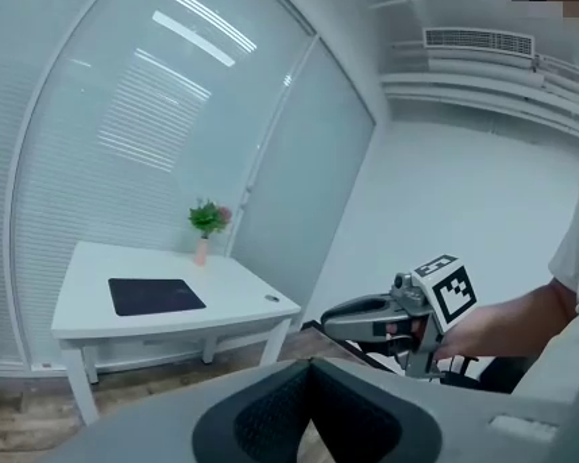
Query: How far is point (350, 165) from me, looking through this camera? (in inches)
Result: It's roughly 77.1 in from the lens.
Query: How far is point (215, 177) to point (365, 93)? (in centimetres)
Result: That's roughly 171.2 cm.
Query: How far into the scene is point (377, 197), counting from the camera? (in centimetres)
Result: Somewhere near 211.5 cm.
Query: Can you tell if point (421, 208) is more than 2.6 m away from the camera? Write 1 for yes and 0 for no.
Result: 0
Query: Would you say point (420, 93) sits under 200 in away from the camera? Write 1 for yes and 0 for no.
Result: 1
